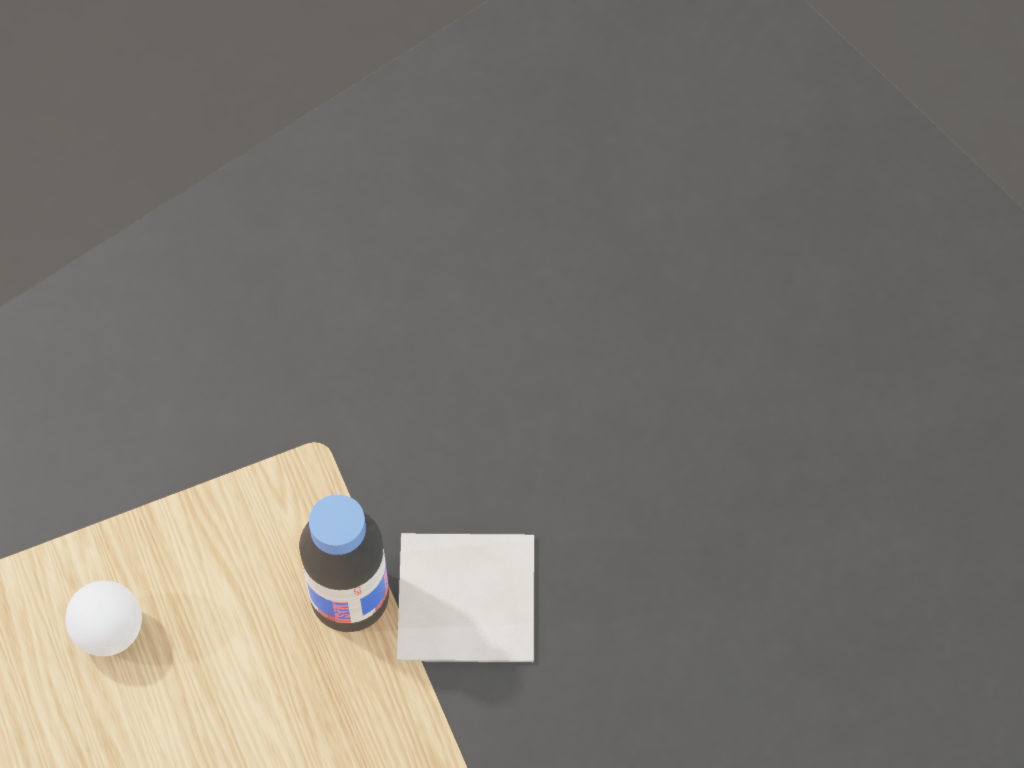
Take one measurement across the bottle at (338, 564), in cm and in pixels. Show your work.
Physical span: about 4.4 cm
Edges: (304, 571), (384, 555)
Span in pixels = sqrt((384 - 304)^2 + (571 - 555)^2) = 82 px
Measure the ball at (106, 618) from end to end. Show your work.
Physical span: about 4.2 cm
Edges: (65, 618), (141, 618)
Span in pixels = 141 - 65 = 76 px
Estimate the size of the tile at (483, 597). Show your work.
Physical span: about 7.8 cm
Edges: (399, 597), (533, 597)
Span in pixels = 533 - 399 = 134 px
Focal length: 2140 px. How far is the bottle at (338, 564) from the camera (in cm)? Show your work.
Depth = focal length * physical span / span in pixels = 2140 * 4.4 / 82 = 114.8 cm
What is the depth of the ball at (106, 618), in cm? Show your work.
Depth = focal length * physical span / span in pixels = 2140 * 4.2 / 76 = 118.3 cm
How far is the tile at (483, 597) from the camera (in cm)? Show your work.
Depth = focal length * physical span / span in pixels = 2140 * 7.8 / 134 = 124.6 cm
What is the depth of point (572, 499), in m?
1.28
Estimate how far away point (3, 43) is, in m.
2.39
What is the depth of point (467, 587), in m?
1.25
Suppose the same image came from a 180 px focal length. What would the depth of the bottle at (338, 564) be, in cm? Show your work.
Depth = focal length * physical span / span in pixels = 180 * 4.4 / 82 = 9.7 cm
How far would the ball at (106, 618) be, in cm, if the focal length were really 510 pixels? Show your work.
Depth = focal length * physical span / span in pixels = 510 * 4.2 / 76 = 28.2 cm
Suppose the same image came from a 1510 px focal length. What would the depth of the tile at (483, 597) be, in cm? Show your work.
Depth = focal length * physical span / span in pixels = 1510 * 7.8 / 134 = 87.9 cm
